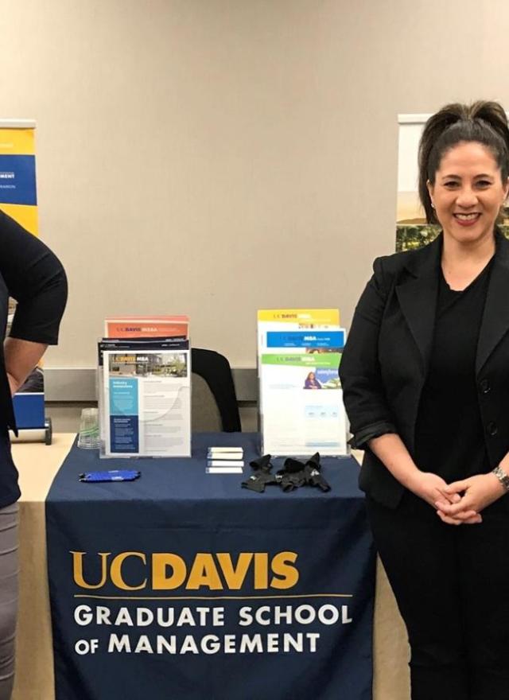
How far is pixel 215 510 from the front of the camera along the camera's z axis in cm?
164

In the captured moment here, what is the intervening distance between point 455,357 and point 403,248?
1004 millimetres

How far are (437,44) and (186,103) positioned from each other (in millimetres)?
922

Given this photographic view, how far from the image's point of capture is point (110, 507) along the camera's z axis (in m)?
1.63

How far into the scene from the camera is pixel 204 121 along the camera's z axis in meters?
2.57

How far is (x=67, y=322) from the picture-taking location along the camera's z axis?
2672 mm

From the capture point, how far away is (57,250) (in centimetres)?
264

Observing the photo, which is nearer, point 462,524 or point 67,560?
point 462,524

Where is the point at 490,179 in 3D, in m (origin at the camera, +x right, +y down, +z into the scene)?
(0.43, -0.31, 1.31)

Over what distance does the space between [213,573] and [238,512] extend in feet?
0.50

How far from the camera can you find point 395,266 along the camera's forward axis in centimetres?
143

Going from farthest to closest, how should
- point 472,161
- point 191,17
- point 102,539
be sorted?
1. point 191,17
2. point 102,539
3. point 472,161

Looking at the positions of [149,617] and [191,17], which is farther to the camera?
[191,17]

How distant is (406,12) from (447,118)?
4.53ft

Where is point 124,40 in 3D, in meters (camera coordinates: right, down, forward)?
(-0.46, -1.09, 2.52)

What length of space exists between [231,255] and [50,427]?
0.95 metres

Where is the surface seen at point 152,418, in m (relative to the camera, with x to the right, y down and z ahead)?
(-0.27, 0.18, 1.88)

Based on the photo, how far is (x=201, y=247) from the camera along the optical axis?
104 inches

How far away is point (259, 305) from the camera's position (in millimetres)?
2682

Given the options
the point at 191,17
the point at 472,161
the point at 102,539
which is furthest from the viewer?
the point at 191,17

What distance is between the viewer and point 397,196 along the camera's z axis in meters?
2.39

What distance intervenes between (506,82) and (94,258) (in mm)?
1637

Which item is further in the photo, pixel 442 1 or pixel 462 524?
pixel 442 1
